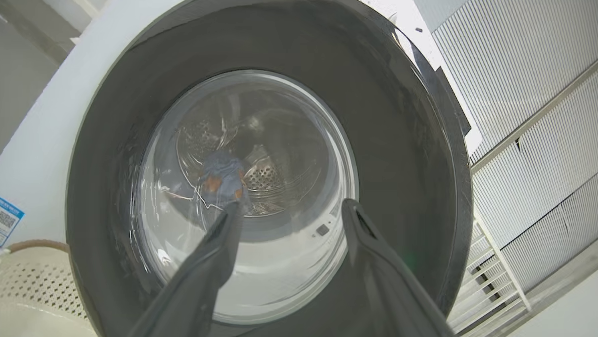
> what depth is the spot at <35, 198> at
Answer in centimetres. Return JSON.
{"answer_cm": 36.8}
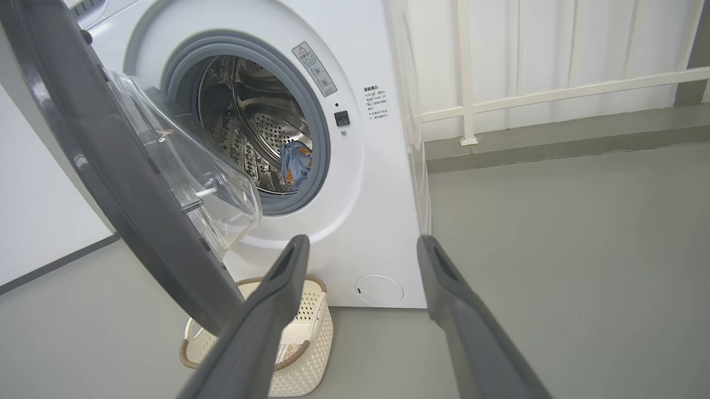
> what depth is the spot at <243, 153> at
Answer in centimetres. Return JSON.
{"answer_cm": 75.2}
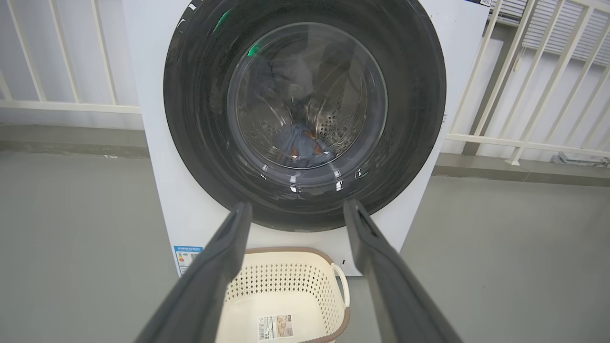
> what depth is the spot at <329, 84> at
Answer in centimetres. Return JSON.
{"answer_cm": 43.7}
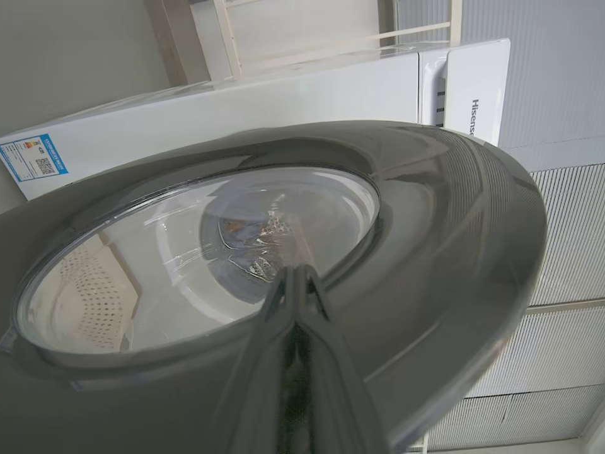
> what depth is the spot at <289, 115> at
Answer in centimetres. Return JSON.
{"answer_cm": 41.9}
